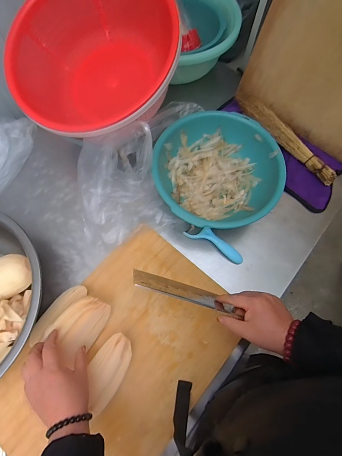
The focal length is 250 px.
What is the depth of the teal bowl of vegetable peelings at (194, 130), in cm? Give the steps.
Opposite edges: (151, 171), (286, 171)
Actual span ≈ 30.8 cm
Apparent span = 286 − 151 = 135 px
Depth = focal length × actual span / apparent span = 250 × 30.8 / 135 = 57.0 cm
